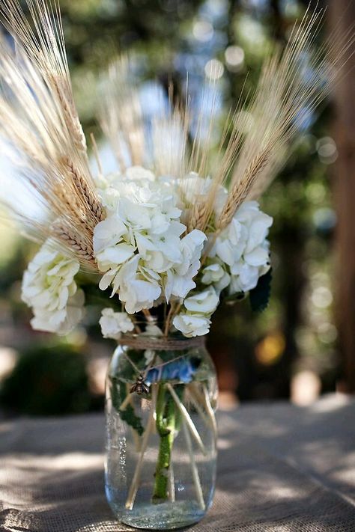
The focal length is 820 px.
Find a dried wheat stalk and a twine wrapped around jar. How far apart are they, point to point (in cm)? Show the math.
Dried wheat stalk: pixel (242, 188), depth ~ 67.5 cm
Twine wrapped around jar: pixel (160, 343), depth ~ 71.4 cm
Difference in the image plane ~ 14.7 cm
Depth difference = 71.4 - 67.5 = 3.9 cm
Straight-line distance = sqrt(difference in the image plane**2 + depth difference**2) = sqrt(14.7**2 + 3.9**2) = 15.2 cm
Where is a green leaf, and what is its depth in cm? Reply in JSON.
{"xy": [261, 292], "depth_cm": 75.1}
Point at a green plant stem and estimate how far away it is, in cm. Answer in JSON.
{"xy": [165, 443], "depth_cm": 71.3}
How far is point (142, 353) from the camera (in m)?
0.73
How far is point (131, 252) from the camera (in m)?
0.65
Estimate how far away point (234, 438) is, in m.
0.98
